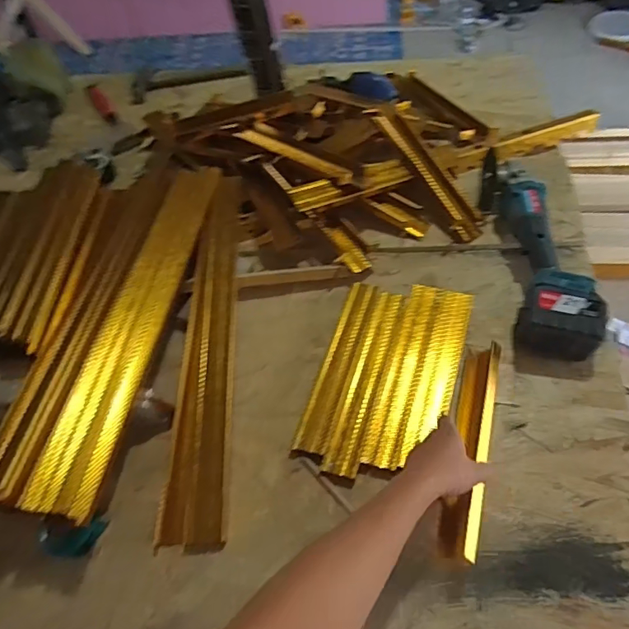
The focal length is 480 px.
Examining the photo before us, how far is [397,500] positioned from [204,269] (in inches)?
20.10

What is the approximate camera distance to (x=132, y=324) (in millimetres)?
715

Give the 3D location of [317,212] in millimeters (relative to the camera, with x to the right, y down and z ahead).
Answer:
(10, -165, 825)

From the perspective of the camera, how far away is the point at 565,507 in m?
0.551

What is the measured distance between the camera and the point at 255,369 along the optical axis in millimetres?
725

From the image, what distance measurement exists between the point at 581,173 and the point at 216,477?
74.49 inches

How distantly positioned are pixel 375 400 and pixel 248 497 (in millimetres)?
217

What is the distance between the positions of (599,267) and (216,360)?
5.899 feet

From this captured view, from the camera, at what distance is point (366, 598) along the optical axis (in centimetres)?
39.0

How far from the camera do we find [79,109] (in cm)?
121.0

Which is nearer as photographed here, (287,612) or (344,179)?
(287,612)

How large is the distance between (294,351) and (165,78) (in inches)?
33.36

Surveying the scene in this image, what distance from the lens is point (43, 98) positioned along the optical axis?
3.951 ft

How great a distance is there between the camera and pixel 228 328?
2.468 ft

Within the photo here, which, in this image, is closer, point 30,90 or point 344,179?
point 344,179

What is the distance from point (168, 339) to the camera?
825mm

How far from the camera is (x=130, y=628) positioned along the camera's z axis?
1.863 ft

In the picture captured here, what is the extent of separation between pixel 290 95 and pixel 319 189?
0.272 meters

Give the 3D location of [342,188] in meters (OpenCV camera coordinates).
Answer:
(0.052, -0.203, 0.813)

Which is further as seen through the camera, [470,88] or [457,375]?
[470,88]

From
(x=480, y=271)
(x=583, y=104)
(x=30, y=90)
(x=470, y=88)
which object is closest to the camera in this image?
(x=480, y=271)

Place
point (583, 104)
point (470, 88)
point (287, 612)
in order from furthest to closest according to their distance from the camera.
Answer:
point (583, 104), point (470, 88), point (287, 612)

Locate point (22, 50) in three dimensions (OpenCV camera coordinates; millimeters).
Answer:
(-584, -530, 1136)
